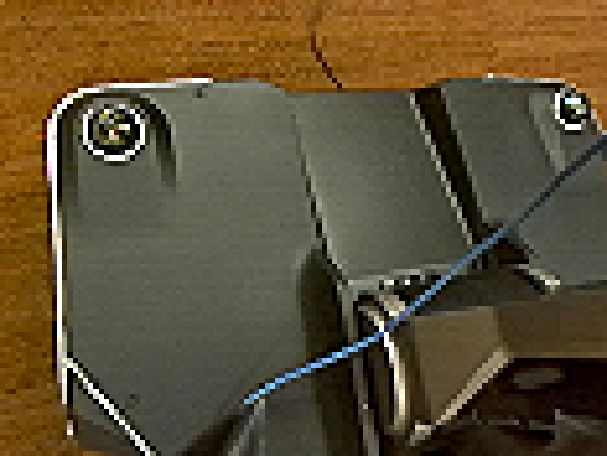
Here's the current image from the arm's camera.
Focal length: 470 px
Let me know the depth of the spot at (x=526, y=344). It's 10.3 inches away.
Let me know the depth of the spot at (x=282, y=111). It's 18.8 inches away.
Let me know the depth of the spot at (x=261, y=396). It's 14.9 inches away.
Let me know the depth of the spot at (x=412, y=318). It's 13.3 inches away.
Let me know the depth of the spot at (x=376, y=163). It's 20.7 inches away.
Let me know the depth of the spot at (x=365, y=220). It's 19.4 inches away.
